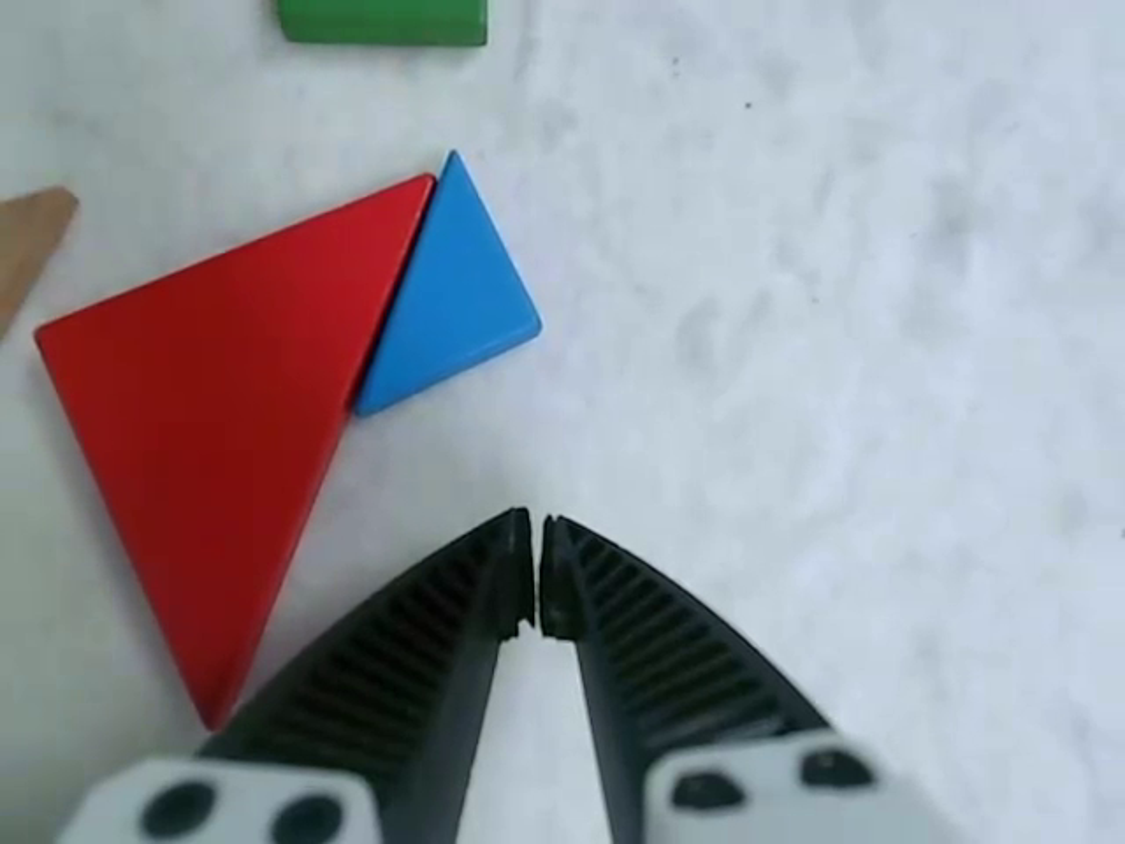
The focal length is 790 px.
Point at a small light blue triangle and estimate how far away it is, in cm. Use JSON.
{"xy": [452, 296], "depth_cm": 18.0}
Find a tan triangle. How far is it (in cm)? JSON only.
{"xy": [21, 247], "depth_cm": 17.3}
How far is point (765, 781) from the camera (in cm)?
7.6
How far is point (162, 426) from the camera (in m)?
0.168
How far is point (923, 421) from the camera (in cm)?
20.4
